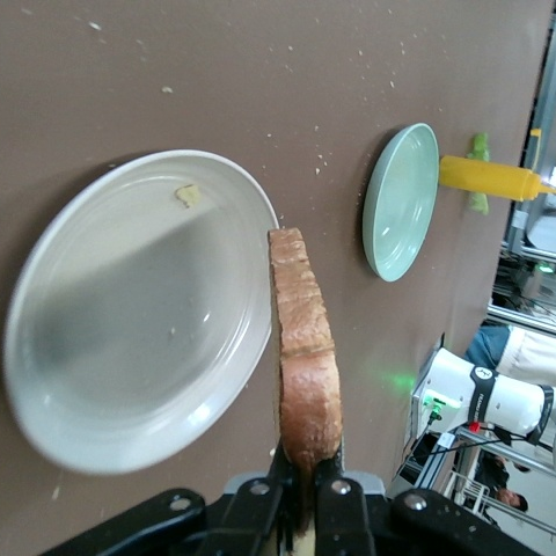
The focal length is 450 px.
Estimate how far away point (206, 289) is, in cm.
31.0
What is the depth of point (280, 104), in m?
0.347
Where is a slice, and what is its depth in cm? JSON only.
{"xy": [304, 360], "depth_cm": 13.6}
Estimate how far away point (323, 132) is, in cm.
40.8
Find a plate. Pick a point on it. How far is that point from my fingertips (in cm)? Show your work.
Where the fingertips would meet: at (310, 452), depth ≈ 16.4 cm
Plate: at (138, 301), depth ≈ 26.2 cm
Ahead = object depth − fingertip depth = 26.2 − 16.4 = 9.8 cm
Right of the fingertips ≈ -10.7 cm
Down from the fingertips ≈ -5.1 cm
Straight-line distance = √(ahead² + right² + down²) = √(9.8² + (-10.7)² + (-5.1)²) = 15.4 cm
